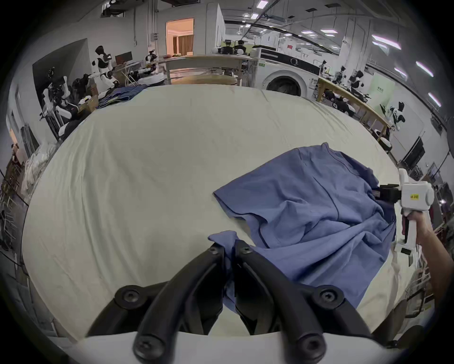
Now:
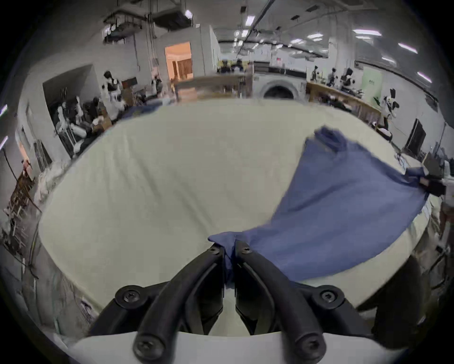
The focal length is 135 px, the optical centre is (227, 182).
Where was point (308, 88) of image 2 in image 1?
[319, 84]
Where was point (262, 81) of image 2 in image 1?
[268, 68]
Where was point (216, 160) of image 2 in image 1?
[187, 226]
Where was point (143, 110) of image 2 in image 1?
[120, 99]
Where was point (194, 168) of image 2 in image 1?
[155, 238]
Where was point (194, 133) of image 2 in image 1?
[164, 152]
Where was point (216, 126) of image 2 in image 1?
[197, 140]
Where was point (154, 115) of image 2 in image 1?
[129, 106]
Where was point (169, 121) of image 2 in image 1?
[141, 122]
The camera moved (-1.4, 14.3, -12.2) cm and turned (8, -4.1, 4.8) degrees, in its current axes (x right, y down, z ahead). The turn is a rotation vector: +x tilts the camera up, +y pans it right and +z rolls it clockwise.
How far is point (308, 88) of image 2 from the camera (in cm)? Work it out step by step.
In image 1: (319, 84)
Lens distortion: too large to triangulate
Depth by eye ≈ 106.4 cm
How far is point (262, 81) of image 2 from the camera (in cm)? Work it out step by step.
In image 1: (268, 68)
Lens distortion: too large to triangulate
Depth by eye ≈ 104.6 cm
